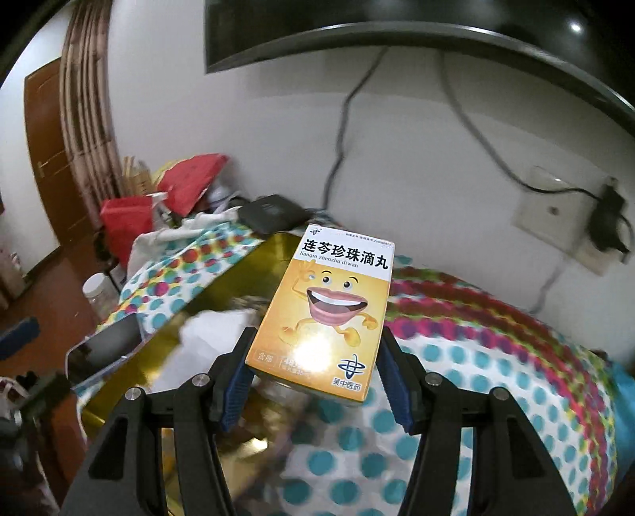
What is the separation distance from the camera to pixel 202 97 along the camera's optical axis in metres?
0.502

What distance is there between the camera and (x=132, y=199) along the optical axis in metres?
0.379

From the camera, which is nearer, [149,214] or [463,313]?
[463,313]

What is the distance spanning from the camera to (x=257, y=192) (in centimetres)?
57.0

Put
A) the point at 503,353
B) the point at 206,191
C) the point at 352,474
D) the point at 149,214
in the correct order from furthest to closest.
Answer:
the point at 206,191
the point at 149,214
the point at 503,353
the point at 352,474

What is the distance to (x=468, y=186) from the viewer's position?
10.44 inches

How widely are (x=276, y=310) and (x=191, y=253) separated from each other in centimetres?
33.8

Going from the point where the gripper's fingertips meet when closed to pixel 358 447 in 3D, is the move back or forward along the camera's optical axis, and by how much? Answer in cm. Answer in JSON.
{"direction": "forward", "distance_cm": 4.0}

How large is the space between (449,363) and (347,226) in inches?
11.84

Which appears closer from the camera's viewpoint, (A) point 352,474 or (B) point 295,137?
(A) point 352,474

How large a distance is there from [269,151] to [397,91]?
0.303m

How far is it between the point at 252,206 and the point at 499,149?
1.452 ft

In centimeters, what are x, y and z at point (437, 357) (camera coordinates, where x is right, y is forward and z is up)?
(13.7, 23.3, -9.4)

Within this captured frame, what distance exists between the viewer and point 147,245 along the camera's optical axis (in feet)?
1.346

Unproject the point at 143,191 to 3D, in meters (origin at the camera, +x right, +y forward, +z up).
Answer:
(-0.397, 0.454, 0.187)

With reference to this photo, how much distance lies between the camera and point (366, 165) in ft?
1.172

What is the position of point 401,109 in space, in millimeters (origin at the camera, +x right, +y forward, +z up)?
(122, 267, 221)

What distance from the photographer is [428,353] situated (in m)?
0.238

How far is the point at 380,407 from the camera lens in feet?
0.647

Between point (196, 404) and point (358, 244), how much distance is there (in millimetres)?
102

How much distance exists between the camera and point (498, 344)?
231mm

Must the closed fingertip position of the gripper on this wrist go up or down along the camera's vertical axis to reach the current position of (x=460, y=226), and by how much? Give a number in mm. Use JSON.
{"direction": "up", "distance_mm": 100}

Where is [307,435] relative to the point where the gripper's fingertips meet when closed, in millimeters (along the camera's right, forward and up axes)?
(-5, 50, -106)

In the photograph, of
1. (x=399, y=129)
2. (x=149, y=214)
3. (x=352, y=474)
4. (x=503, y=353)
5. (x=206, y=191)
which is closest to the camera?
(x=352, y=474)

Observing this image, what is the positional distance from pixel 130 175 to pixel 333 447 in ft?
2.076

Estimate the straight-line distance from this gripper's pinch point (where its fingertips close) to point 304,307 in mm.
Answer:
34

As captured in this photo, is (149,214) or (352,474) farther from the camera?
(149,214)
